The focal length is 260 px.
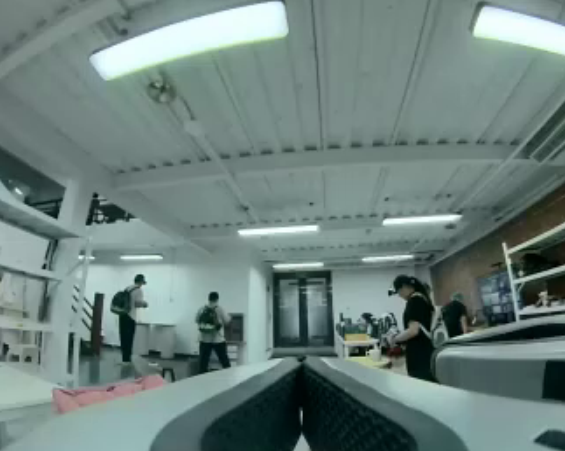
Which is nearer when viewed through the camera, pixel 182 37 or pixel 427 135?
pixel 182 37

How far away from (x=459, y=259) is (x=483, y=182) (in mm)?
2787

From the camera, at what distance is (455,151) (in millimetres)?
2526

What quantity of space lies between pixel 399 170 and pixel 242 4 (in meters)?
2.686

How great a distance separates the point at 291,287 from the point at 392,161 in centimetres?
385.2

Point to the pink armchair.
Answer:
(107, 392)

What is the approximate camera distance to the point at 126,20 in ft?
3.893

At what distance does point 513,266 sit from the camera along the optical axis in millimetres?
2932

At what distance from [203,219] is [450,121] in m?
3.963

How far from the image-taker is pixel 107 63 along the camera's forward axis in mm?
1314

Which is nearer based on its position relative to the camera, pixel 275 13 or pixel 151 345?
pixel 275 13

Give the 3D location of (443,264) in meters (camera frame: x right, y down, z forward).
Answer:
(3.634, 0.902, 5.366)

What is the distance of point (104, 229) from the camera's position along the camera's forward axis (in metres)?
5.203

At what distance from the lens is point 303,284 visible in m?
5.712

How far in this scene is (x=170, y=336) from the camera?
5143 mm

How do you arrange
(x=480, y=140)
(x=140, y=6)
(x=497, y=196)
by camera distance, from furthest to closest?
(x=497, y=196) > (x=480, y=140) > (x=140, y=6)

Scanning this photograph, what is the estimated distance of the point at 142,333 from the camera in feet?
16.420

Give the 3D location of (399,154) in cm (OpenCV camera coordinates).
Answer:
(124.7, -76.3, 262.3)
